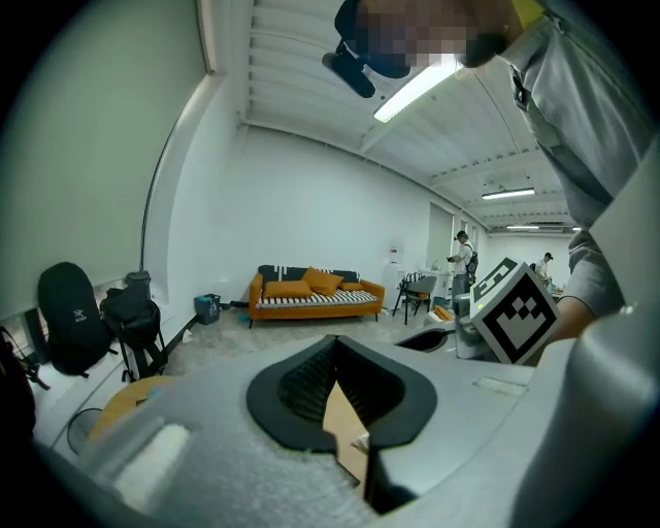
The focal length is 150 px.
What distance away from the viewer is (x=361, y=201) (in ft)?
8.54

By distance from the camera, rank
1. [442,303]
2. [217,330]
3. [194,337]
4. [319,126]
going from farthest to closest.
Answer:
[442,303]
[319,126]
[217,330]
[194,337]

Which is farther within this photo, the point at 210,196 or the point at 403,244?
the point at 403,244

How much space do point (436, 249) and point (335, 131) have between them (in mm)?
3484

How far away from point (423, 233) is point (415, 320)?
2.00 metres

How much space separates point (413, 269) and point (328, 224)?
2.15 m

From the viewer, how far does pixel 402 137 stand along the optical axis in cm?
200.2

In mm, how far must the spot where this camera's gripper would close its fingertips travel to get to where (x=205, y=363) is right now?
1466

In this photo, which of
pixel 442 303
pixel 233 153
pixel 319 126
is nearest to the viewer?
pixel 233 153

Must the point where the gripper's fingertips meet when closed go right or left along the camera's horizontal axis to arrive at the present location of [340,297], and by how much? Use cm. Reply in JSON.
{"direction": "right", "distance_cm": 9.9}

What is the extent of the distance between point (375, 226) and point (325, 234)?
0.99 metres

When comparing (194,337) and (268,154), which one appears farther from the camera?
(268,154)

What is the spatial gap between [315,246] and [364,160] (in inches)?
73.49

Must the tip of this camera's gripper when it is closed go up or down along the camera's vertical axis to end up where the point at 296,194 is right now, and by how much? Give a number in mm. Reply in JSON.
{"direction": "up", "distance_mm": 1048}

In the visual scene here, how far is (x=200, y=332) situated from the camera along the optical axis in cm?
123.3

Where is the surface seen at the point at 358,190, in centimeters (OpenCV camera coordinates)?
(44.9, -123.6, 256.3)

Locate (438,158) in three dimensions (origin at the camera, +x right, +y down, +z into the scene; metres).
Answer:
(1.973, -1.915, 2.260)

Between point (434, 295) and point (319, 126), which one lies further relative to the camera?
point (434, 295)

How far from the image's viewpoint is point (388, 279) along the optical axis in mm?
2836

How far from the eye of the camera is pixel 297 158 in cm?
213.1

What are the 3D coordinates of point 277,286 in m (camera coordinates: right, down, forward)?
(-0.619, 0.285, 1.701)

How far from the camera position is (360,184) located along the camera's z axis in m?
2.57

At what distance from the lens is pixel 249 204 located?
6.387ft

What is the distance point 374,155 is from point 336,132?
0.81 meters

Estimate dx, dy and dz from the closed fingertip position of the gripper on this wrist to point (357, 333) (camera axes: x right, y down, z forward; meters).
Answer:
(0.294, 0.835, 1.683)

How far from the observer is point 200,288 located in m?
1.49

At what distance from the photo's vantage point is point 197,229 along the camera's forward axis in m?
1.30
